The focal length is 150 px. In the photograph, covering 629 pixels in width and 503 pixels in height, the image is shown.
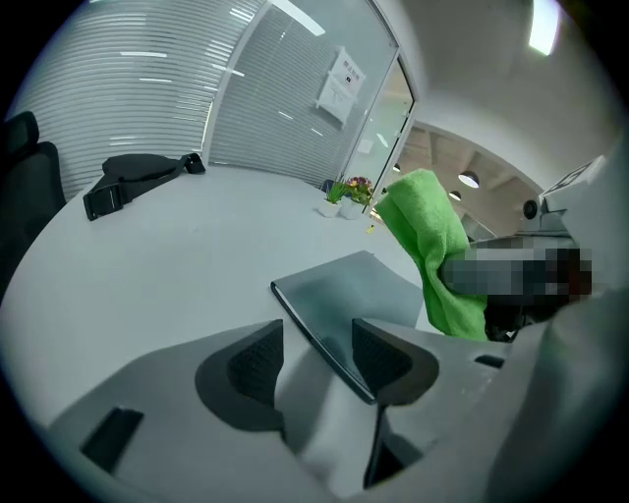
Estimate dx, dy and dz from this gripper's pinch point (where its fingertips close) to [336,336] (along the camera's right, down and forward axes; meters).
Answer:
(0.011, 0.026, 0.012)

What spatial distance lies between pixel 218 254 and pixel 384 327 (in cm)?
19.1

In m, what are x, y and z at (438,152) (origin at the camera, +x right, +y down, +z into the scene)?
(3.419, -2.670, 2.973)

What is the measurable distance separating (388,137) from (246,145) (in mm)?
1772

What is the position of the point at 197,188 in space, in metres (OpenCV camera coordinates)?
(-0.312, -0.159, 0.312)

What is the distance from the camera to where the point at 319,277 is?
0.182 m

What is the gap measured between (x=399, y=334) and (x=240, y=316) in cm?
12.5

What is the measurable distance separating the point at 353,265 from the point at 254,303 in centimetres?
15.8

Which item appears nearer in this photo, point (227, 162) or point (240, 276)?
point (240, 276)

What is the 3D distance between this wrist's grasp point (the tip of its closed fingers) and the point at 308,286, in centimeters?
5.6

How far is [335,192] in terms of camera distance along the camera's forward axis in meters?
0.421

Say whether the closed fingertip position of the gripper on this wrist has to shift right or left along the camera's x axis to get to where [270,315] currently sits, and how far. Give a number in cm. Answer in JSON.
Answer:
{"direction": "left", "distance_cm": 5.1}

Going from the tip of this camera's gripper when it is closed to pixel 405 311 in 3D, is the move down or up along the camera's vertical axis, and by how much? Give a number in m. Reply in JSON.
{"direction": "down", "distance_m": 0.033}

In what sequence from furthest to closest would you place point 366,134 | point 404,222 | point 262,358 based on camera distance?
1. point 366,134
2. point 404,222
3. point 262,358

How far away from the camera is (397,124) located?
144.4cm

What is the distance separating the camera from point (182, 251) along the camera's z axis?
148mm

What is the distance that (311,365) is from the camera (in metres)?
0.103

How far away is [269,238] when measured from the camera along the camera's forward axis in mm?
241

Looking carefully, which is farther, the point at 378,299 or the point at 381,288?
the point at 381,288

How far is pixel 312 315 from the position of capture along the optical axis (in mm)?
132

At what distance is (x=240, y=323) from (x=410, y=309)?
0.214 m

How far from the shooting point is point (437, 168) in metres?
3.208

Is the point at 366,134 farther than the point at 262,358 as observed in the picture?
Yes

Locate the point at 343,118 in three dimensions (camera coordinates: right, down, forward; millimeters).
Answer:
(204, -960, 873)

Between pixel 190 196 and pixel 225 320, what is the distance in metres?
0.311

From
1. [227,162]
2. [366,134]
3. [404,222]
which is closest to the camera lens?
[404,222]

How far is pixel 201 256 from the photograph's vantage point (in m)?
0.155
